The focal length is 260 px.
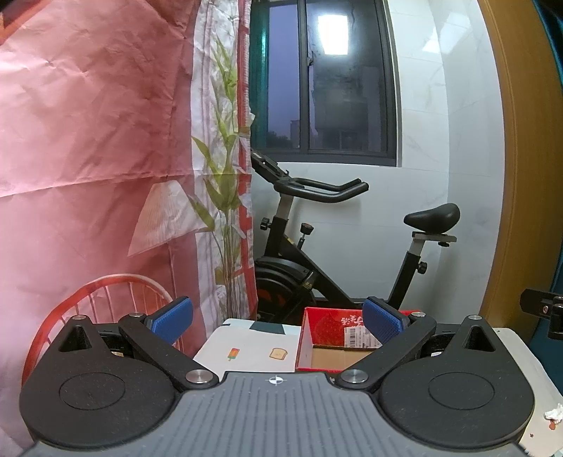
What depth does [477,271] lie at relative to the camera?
792mm

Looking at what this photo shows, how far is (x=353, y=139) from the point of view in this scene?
1.341 meters

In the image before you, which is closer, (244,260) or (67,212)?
(67,212)

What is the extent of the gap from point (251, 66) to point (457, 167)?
1.357 metres

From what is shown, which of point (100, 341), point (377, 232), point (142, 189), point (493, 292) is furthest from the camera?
point (377, 232)

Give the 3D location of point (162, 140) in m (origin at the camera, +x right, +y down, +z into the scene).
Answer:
(-0.222, -0.188, 0.450)

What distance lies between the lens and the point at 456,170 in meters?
1.017

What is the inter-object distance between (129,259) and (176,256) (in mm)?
144

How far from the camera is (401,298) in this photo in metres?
1.040

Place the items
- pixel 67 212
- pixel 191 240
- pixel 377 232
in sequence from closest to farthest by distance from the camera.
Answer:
pixel 67 212 < pixel 191 240 < pixel 377 232

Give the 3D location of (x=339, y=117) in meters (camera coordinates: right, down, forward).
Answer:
(0.344, -0.667, 1.334)

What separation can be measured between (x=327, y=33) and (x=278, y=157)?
86.6 cm

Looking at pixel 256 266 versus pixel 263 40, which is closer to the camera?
pixel 256 266

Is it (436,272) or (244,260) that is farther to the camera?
(436,272)

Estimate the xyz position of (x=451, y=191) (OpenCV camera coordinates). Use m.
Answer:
(0.872, -0.228, 1.095)

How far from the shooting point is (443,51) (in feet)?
2.985

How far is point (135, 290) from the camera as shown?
40.8cm

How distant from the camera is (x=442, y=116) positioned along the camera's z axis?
1049 mm

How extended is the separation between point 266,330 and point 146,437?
755 millimetres

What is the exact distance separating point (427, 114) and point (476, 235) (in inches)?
26.32

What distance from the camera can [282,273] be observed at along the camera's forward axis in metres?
1.128

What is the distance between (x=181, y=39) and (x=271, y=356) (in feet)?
2.626

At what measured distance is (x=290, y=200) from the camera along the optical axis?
1.075 metres
